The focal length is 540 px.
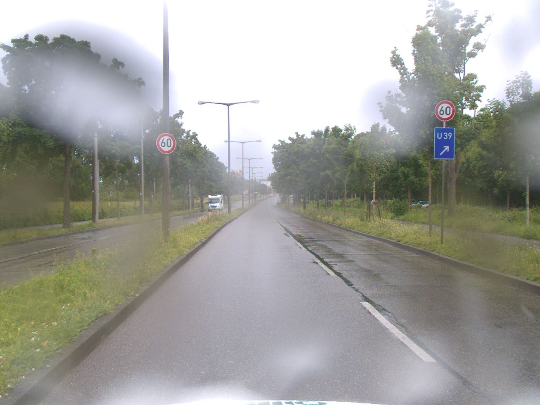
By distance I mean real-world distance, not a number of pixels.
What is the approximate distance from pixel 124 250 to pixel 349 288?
16.7ft

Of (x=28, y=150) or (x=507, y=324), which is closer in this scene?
(x=507, y=324)

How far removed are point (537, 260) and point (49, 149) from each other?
26803 mm

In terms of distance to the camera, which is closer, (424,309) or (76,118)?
(424,309)

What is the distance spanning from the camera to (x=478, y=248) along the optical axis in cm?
1354

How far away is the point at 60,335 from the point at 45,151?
27900 millimetres

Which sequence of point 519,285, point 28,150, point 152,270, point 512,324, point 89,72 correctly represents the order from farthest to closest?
1. point 28,150
2. point 89,72
3. point 519,285
4. point 152,270
5. point 512,324

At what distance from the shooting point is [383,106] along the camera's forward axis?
1674 cm

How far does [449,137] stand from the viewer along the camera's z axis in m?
16.5

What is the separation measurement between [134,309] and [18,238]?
19.1 m

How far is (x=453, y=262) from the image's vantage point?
45.5 feet

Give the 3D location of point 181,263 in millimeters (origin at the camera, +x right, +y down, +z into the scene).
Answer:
(-1945, 1278, 11891)

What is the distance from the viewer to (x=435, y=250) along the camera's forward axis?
1575cm

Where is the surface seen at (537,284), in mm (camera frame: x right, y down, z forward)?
(4767, 1386, 9877)

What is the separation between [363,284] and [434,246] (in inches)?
268

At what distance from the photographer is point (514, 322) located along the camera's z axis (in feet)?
23.1

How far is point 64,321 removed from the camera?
5.55 metres

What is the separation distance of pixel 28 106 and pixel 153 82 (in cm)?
1646

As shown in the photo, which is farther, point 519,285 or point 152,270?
point 519,285

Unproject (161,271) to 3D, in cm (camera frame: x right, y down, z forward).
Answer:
(-202, 124, 1014)

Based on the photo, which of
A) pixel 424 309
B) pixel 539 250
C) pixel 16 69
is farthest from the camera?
pixel 16 69

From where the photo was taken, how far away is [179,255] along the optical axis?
42.6ft

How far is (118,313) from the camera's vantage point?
6572 mm
